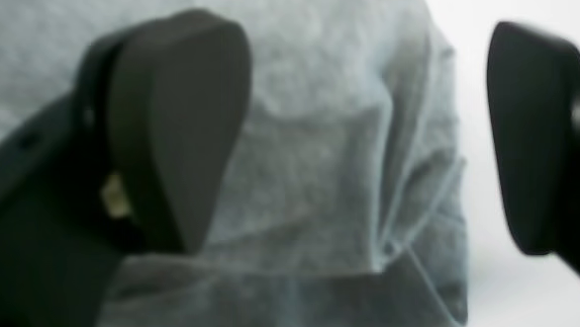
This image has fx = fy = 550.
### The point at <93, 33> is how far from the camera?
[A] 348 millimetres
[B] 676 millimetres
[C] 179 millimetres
C

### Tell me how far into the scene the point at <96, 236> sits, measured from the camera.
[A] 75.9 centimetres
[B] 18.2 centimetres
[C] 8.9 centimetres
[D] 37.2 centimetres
C

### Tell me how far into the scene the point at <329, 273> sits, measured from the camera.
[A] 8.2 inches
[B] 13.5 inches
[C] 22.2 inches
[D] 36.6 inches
A

